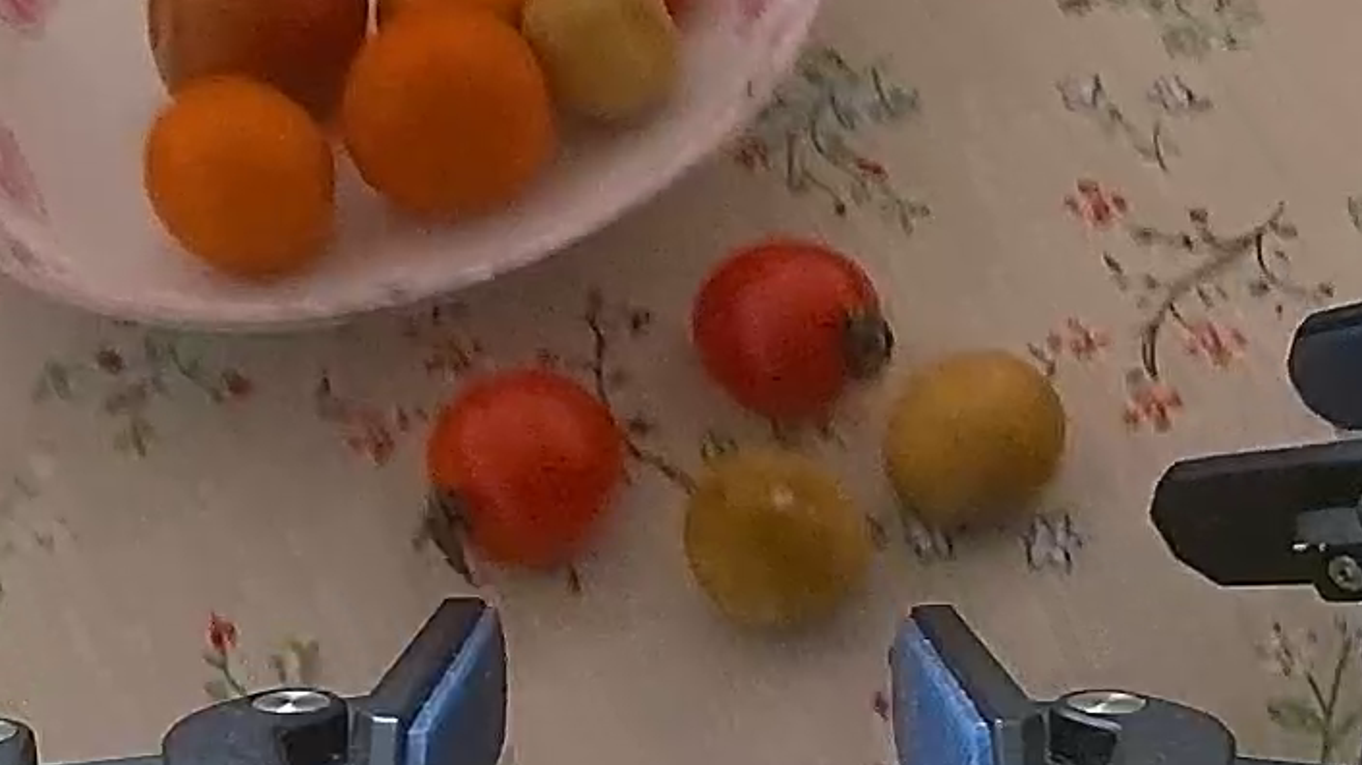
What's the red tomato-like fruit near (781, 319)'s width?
1.1 inches
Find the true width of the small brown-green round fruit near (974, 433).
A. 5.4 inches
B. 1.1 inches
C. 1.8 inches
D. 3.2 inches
B.
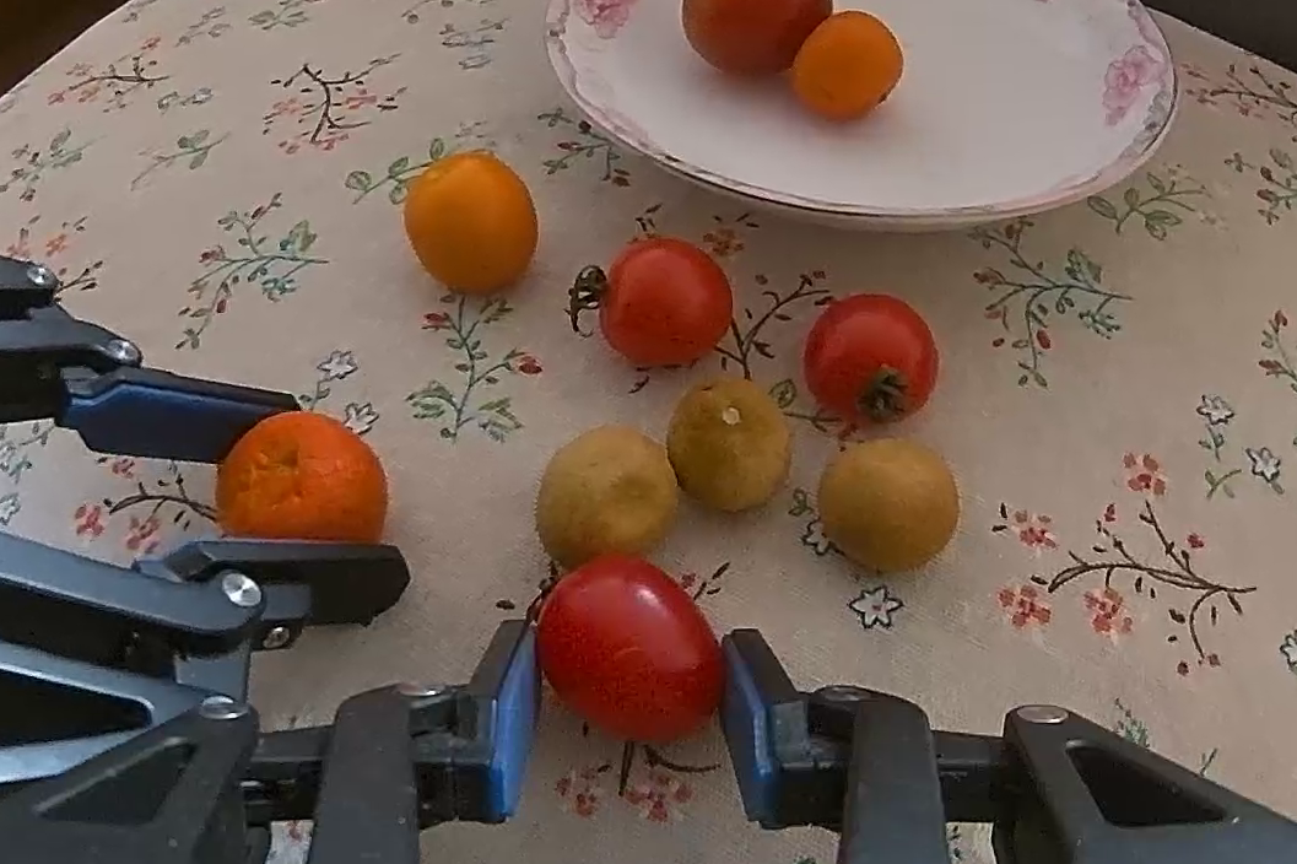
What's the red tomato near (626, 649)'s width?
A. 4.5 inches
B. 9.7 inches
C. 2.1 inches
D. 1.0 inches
D.
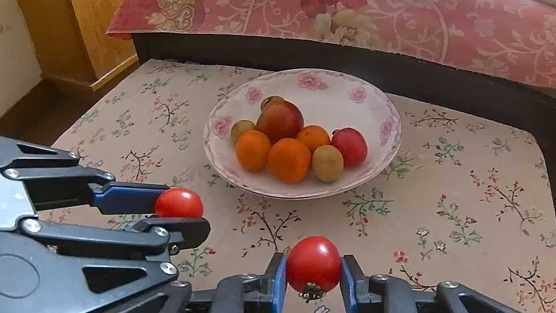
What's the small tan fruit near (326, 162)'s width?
1.0 inches
